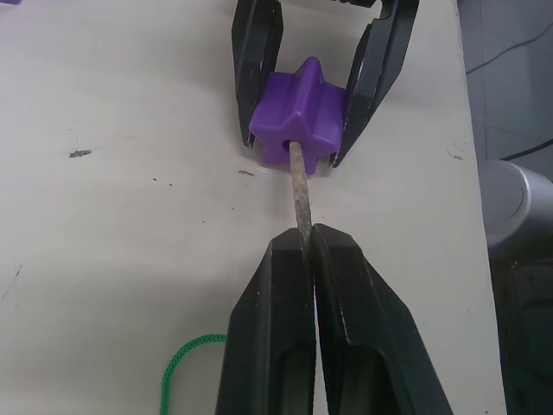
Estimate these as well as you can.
Given point (229, 121) and point (24, 302), the farther one from the lens is point (229, 121).
The distance from point (338, 35) to point (185, 79) is 8.1 centimetres.
The depth of point (338, 35) is 17.0 centimetres.
The distance between the lens and point (66, 138) is 12.6 centimetres.
The camera is separated from point (522, 332) by 25.7 centimetres.
From the lens, point (185, 79) is about 14.4 centimetres away.
